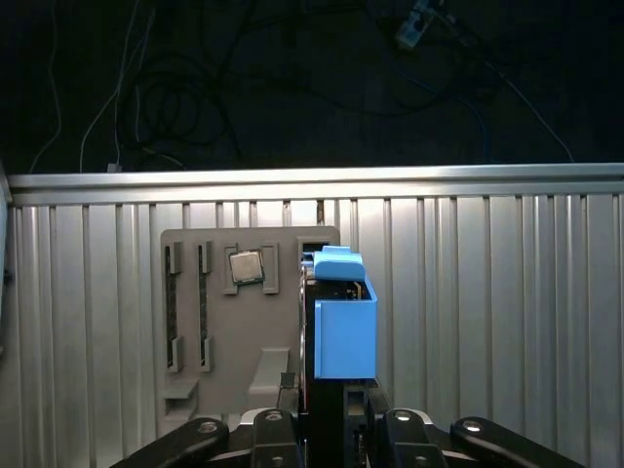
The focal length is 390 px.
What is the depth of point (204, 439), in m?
0.10
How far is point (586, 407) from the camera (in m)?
0.46
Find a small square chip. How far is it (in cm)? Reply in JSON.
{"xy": [245, 265], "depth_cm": 43.6}
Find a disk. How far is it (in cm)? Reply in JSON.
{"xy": [342, 326], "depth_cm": 11.8}
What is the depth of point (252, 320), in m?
0.45
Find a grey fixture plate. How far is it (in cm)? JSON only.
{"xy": [228, 322], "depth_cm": 44.7}
